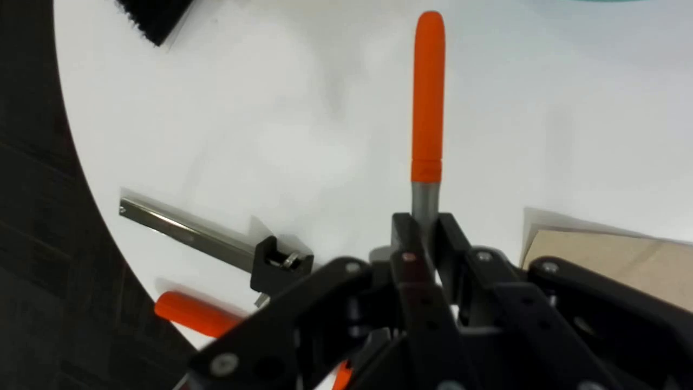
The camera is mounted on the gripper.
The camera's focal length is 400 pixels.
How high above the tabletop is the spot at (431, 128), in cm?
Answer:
Its height is 10.5 centimetres.
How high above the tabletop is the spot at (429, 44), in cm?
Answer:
It's 10.0 centimetres up.
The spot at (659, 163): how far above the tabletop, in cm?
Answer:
Its height is 0.0 centimetres.
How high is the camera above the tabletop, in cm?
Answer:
The camera is at 25.7 centimetres.
